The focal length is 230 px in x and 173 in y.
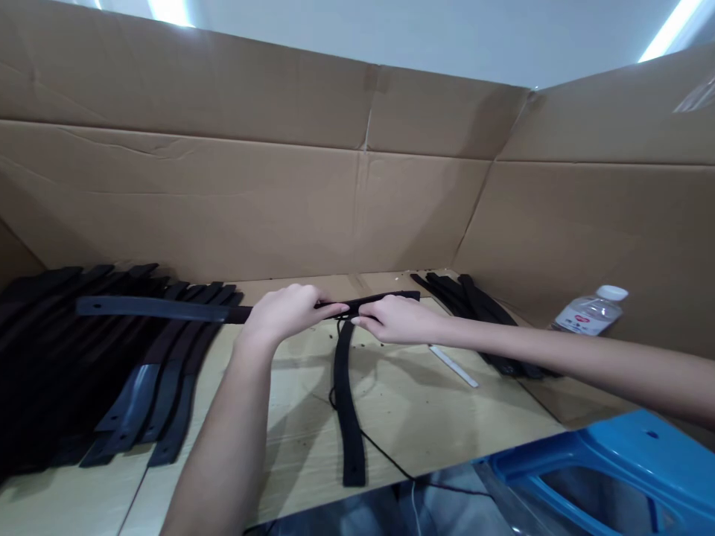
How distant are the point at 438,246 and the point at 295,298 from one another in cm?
61.5

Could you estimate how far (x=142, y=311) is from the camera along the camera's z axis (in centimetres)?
26.2

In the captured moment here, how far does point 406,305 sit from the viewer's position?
0.272 metres

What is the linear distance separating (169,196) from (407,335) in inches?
24.51

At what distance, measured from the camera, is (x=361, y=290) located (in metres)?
0.671

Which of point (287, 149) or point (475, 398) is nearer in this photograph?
point (475, 398)

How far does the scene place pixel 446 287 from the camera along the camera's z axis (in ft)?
2.169

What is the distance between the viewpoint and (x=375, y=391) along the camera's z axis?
14.69 inches

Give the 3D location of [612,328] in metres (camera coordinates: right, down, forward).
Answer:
(0.467, 0.148, 0.422)

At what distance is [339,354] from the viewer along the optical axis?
0.434 meters

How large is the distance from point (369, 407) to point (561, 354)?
28.0cm

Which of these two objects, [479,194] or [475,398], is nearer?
[475,398]

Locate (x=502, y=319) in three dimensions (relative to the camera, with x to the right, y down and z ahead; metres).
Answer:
(0.342, 0.161, 0.547)

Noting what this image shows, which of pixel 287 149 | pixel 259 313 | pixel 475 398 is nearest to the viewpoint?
pixel 259 313

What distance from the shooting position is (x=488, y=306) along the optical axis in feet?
1.895

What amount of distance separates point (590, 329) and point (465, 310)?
21.8 cm

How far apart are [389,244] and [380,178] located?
0.812ft

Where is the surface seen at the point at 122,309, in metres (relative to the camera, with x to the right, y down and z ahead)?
(-0.259, 0.061, 0.257)

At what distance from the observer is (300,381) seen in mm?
381

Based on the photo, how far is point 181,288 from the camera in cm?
53.7

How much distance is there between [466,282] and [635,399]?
51.2cm

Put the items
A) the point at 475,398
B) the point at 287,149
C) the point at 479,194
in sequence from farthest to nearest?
the point at 479,194
the point at 287,149
the point at 475,398
